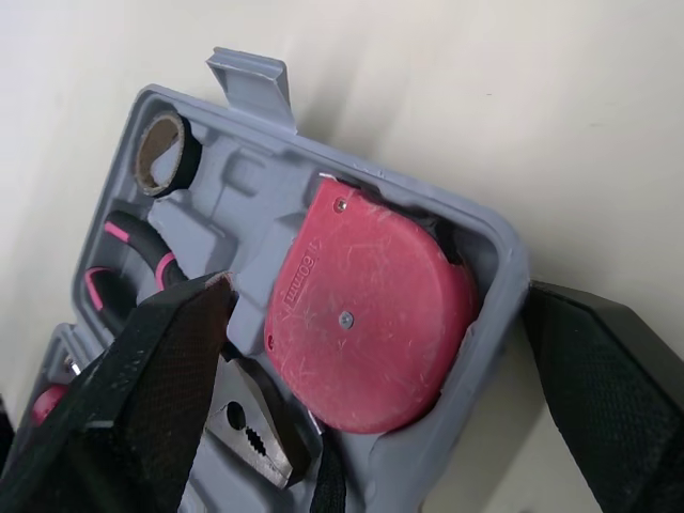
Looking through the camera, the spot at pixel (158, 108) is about two hundred millimetres away.
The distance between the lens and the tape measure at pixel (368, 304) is one hundred three millimetres.
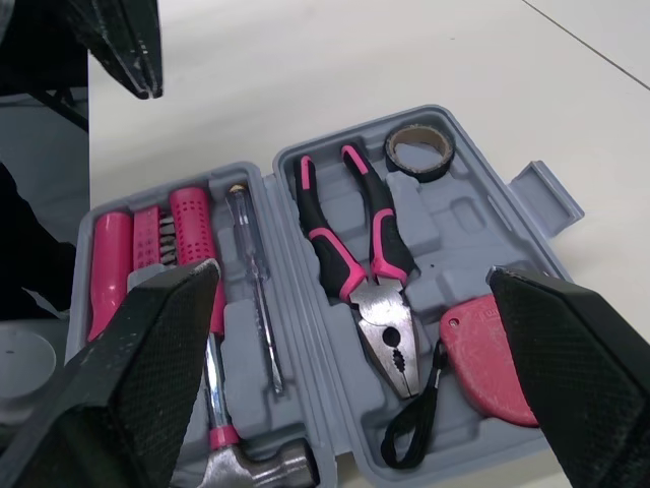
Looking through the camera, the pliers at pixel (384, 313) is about one hundred ninety-one millimetres away.
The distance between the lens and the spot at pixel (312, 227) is two hundred twenty-four millimetres.
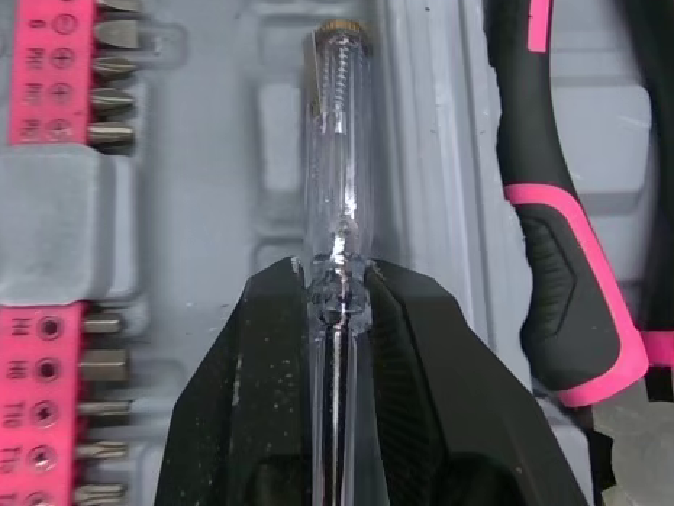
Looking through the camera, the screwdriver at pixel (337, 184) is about one hundred ten millimetres away.
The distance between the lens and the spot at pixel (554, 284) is one hundred fifteen millimetres.
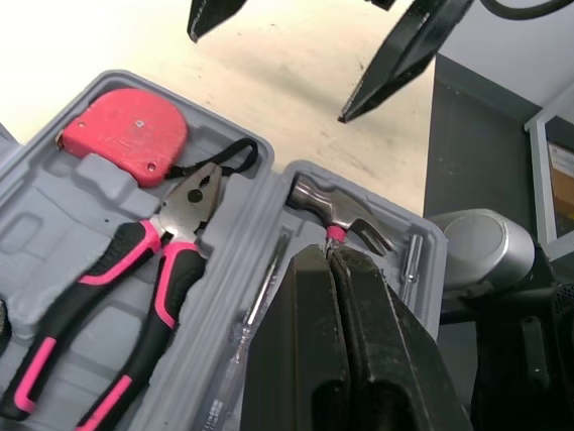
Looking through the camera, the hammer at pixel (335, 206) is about two hundred forty-eight millimetres away.
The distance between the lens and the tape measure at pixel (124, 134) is two hundred twenty-two millimetres.
